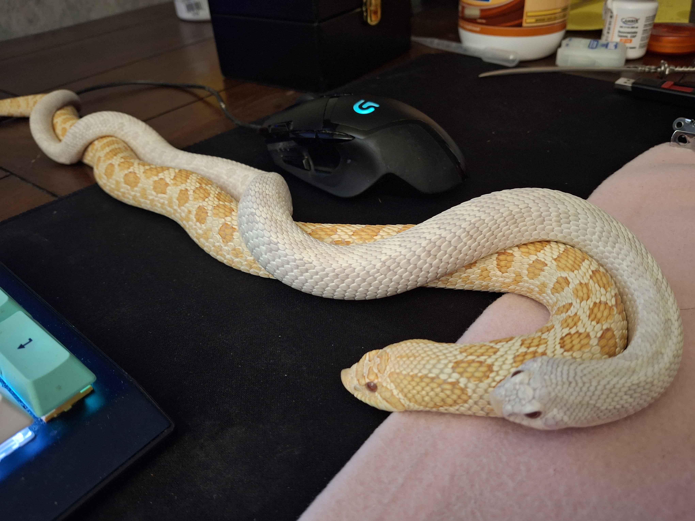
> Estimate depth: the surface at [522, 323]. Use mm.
323 millimeters
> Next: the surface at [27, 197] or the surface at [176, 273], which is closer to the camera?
The surface at [176, 273]
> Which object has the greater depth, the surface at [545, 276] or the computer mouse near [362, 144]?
The computer mouse near [362, 144]
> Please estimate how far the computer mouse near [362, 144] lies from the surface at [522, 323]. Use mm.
133 millimeters
